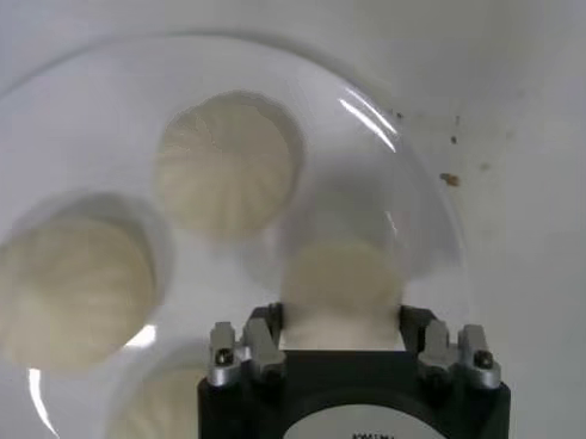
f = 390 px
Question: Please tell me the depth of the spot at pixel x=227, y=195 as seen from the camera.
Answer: I'd say 9.1 inches.

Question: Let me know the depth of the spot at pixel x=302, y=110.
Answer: Estimated at 9.7 inches.

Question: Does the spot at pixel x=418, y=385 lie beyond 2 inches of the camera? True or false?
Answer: true

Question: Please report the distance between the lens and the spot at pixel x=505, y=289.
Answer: 10.8 inches or so.

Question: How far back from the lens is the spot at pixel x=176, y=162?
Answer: 9.1 inches, roughly.

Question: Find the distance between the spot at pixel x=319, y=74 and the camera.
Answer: It's about 9.6 inches away.

